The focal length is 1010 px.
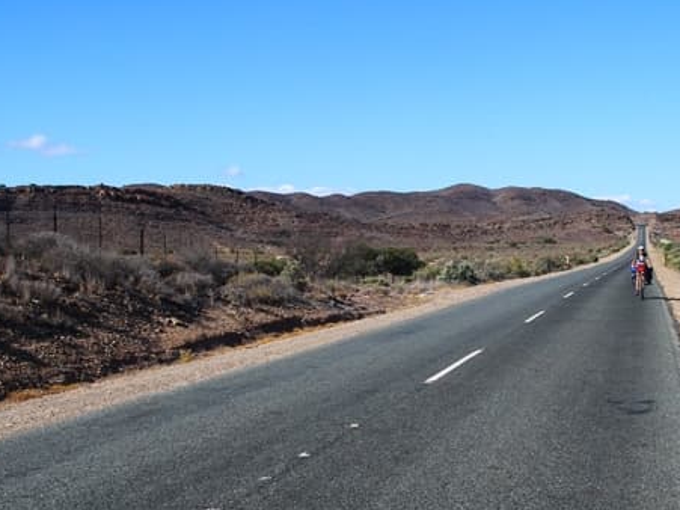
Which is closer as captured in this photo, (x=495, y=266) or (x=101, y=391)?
(x=101, y=391)

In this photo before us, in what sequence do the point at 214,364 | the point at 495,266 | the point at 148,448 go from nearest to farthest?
the point at 148,448
the point at 214,364
the point at 495,266

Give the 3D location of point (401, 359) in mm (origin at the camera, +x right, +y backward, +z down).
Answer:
(1081, -17436, 1822)

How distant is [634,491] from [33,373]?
39.0 feet

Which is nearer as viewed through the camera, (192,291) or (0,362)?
(0,362)

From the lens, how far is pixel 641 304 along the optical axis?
1304 inches

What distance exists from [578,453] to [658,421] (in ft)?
7.29

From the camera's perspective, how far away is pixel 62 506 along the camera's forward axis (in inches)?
306

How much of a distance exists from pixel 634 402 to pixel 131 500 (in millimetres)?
7128

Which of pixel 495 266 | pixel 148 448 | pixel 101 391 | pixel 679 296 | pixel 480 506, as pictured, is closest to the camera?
pixel 480 506

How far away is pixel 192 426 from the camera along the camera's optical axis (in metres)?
11.3

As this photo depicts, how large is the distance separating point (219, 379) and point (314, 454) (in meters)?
6.76

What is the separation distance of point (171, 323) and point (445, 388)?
1170 centimetres

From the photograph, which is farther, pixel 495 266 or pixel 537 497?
pixel 495 266

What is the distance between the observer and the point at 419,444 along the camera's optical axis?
9.80m

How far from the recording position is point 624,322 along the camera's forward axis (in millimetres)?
25514

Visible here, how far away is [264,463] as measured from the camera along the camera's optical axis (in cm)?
903

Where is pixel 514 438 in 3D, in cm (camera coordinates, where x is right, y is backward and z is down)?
(178, -1010, 188)

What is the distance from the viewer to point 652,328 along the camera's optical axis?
2390 cm

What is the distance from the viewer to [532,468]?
871 centimetres

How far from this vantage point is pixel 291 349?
21.0 meters

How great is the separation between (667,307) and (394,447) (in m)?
24.8

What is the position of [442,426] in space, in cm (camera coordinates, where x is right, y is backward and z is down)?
(111, -1079, 185)
